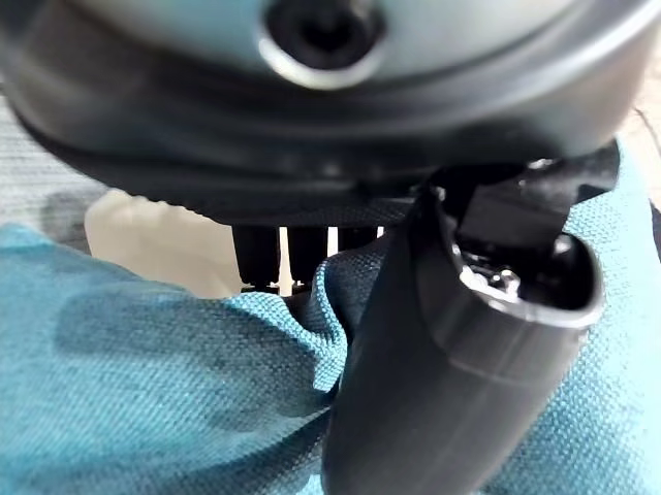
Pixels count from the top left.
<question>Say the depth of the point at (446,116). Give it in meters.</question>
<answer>About 0.054 meters.</answer>
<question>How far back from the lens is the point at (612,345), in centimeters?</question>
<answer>About 9.1 centimeters.</answer>
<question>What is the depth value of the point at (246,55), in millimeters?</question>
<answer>About 51 millimeters.</answer>
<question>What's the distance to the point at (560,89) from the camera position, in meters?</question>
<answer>About 0.051 meters.</answer>
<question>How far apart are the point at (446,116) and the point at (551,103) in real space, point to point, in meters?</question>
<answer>About 0.017 meters.</answer>
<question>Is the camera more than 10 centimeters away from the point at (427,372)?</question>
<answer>No.</answer>
